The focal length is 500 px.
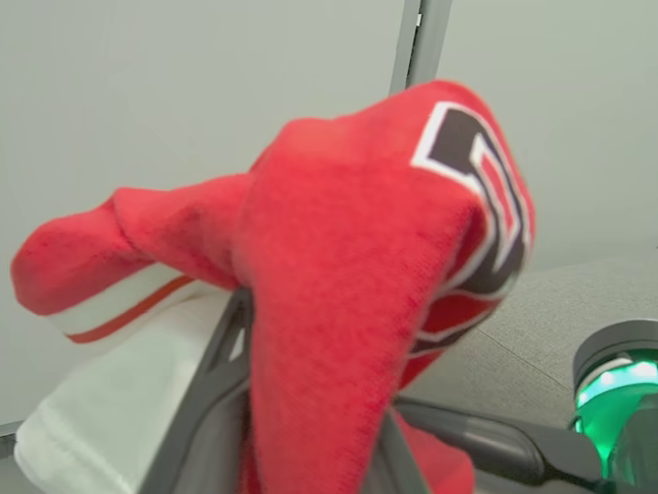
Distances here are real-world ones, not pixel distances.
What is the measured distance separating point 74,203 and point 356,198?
0.588 meters

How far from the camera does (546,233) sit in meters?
1.122

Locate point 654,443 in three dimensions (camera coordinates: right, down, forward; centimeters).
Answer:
(7.9, 4.8, 12.5)

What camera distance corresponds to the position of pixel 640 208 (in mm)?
1299

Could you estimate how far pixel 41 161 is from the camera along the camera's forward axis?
532mm

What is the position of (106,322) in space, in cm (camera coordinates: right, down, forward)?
(-5.3, 1.8, 11.3)

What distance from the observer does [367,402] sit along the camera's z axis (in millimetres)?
65

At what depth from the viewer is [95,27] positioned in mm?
513

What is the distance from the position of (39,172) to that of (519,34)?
29.72 inches

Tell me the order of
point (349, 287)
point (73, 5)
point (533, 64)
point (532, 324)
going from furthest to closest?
point (533, 64) → point (532, 324) → point (73, 5) → point (349, 287)

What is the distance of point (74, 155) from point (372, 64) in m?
0.423

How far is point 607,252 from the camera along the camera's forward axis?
4.279ft

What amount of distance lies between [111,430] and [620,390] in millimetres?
143

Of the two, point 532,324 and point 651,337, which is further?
point 532,324

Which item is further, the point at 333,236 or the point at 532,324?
the point at 532,324

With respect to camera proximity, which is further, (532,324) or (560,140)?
(560,140)

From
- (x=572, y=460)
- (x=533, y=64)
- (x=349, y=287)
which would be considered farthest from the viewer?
(x=533, y=64)

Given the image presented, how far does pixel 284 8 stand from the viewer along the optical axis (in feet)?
2.044

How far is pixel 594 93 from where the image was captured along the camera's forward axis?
1.018 meters

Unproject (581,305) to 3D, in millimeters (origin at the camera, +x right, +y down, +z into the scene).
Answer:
(289, 68, 601)

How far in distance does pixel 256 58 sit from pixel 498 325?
432 mm

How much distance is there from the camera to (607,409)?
0.496 feet

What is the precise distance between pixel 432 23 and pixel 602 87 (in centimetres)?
46.3
